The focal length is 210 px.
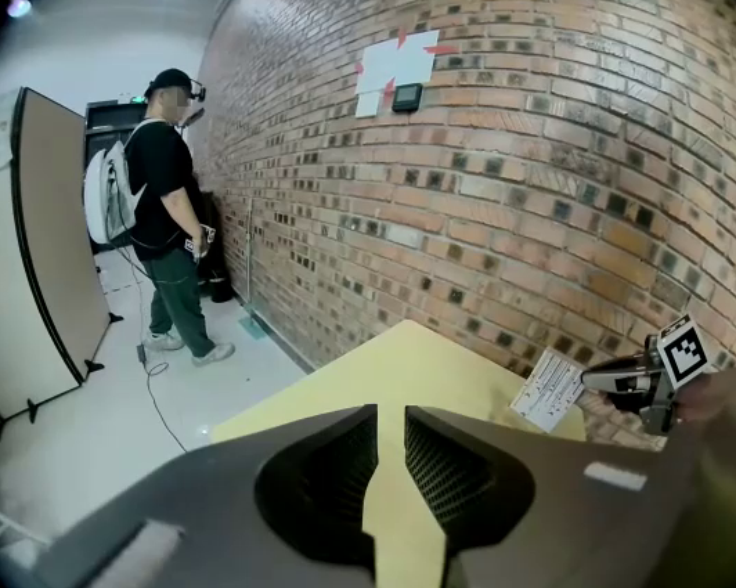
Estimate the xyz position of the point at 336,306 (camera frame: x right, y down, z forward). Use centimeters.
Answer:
(-14.1, 5.5, 93.4)

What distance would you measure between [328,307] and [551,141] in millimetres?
985

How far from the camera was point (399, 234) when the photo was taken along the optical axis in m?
0.643

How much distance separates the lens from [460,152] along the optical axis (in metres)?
0.461

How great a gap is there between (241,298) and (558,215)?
2.240 m

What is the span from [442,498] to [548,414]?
1.180 feet

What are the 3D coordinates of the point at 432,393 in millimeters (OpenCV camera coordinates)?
(136, 214, 403)

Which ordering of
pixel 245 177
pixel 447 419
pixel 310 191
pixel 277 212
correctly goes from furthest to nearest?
pixel 245 177 → pixel 277 212 → pixel 310 191 → pixel 447 419

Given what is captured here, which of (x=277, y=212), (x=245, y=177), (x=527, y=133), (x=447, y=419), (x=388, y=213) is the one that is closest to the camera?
(x=447, y=419)

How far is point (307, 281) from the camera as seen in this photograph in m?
1.040

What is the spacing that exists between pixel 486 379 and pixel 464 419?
0.485m

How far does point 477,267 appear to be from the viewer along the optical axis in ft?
1.671

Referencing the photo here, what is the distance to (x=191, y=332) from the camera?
1.202 metres

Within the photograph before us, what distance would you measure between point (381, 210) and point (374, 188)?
81 mm

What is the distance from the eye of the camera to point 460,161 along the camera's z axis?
0.467m

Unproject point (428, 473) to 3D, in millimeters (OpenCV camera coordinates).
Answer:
(27, 84, 75)

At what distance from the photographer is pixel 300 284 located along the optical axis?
1.091 m

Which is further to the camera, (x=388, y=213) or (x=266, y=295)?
(x=266, y=295)

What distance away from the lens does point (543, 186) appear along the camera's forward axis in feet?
1.171

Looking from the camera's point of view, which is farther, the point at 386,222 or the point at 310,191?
the point at 310,191

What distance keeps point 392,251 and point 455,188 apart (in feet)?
0.897

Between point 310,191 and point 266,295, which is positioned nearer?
point 310,191

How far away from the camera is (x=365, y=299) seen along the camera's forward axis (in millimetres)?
805
